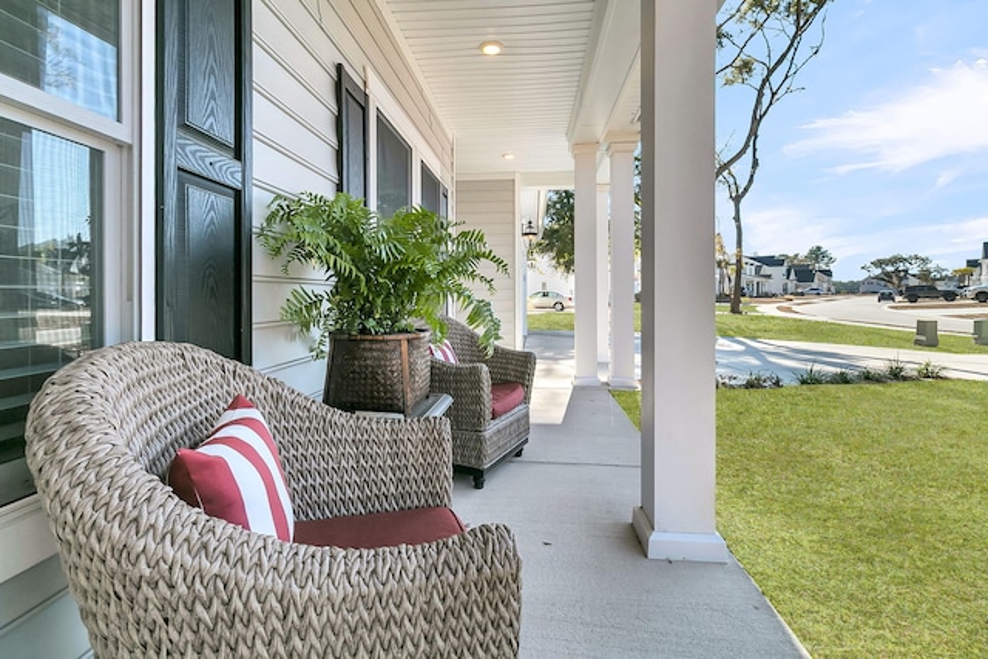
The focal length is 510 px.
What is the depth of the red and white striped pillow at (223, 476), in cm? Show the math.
Opposite edges: (201, 441), (293, 540)
Real span: about 24.2 cm
Apparent span = sqrt((293 - 201)^2 + (540 - 441)^2) = 135 px
Depth = focal length * real span / apparent span = 510 * 24.2 / 135 = 91.4 cm
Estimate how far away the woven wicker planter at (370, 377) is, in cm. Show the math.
Opposite edges: (325, 373), (430, 373)
Real span: about 35.4 cm
Apparent span = 430 - 325 = 105 px
Depth = focal length * real span / apparent span = 510 * 35.4 / 105 = 171.9 cm
